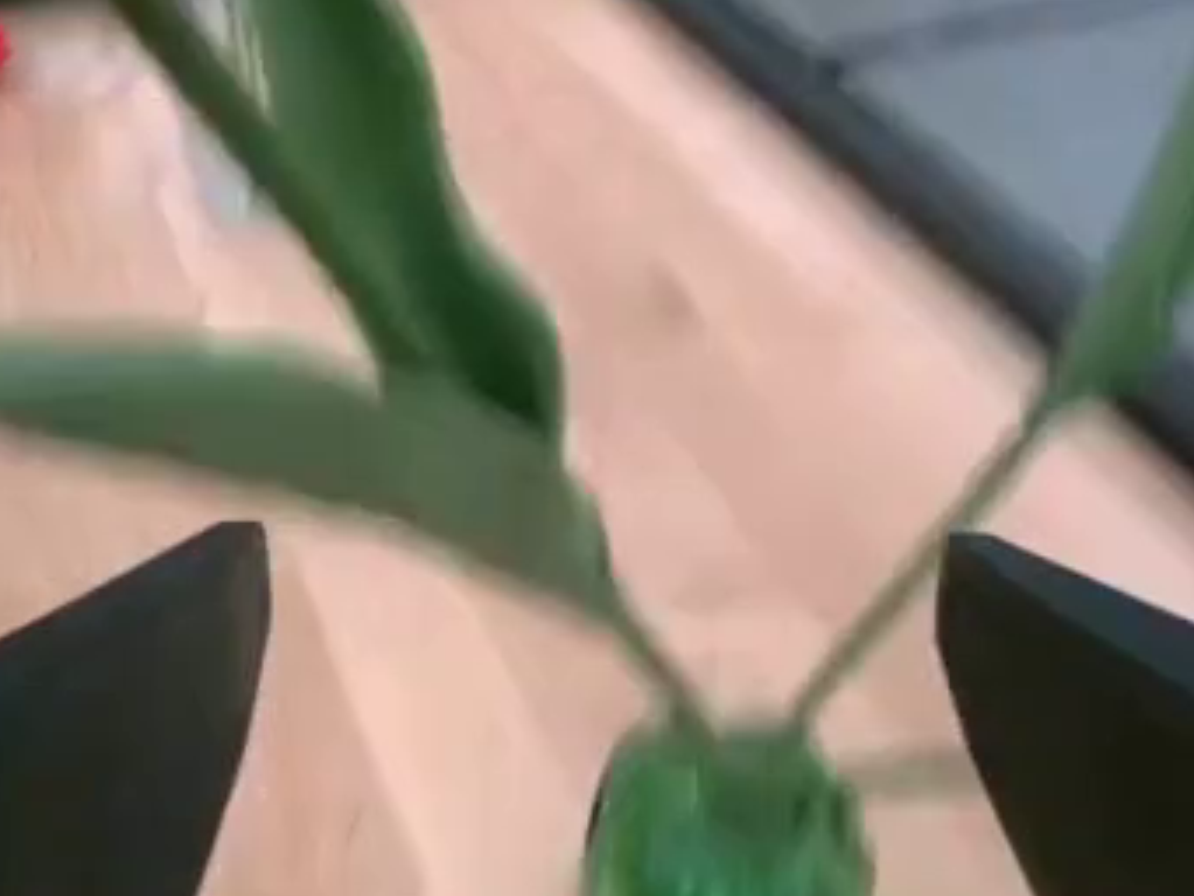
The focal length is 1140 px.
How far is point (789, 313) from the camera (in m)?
0.464
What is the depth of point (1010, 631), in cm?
9.3
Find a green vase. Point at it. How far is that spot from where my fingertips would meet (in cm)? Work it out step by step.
Where the fingertips would meet: pixel (616, 566), depth ≈ 10.9 cm
Green vase: pixel (730, 869), depth ≈ 24.4 cm
Ahead = object depth - fingertip depth = 24.4 - 10.9 = 13.5 cm
Right of the fingertips ≈ 3.8 cm
Down from the fingertips ≈ 8.9 cm
Total distance = sqrt(ahead^2 + right^2 + down^2) = sqrt(13.5^2 + 3.8^2 + 8.9^2) = 16.6 cm
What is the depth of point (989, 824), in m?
0.310
